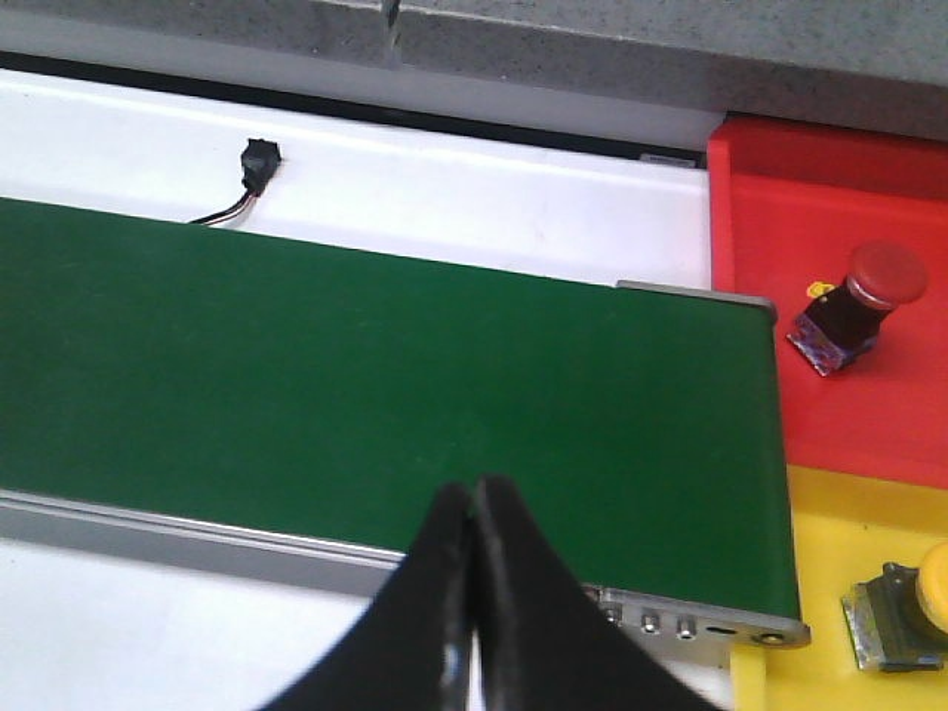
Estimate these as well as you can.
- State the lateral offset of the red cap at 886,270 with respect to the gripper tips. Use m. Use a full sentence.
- For the fingers to line up with the red cap at 886,270, the hand should shift 0.204 m to the right.
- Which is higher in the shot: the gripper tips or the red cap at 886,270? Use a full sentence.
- The red cap at 886,270 is higher in the shot.
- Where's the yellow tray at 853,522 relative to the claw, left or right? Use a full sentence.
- The yellow tray at 853,522 lies to the gripper's right.
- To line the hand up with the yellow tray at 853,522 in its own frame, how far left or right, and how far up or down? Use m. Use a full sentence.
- To center the yellow tray at 853,522 on the tool axis, the gripper moves 0.191 m to the right and 0.143 m down.
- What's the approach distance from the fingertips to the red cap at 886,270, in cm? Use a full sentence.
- Looking down the gripper's axis, the fingertips are behind the red cap at 886,270 by 24.7 cm.
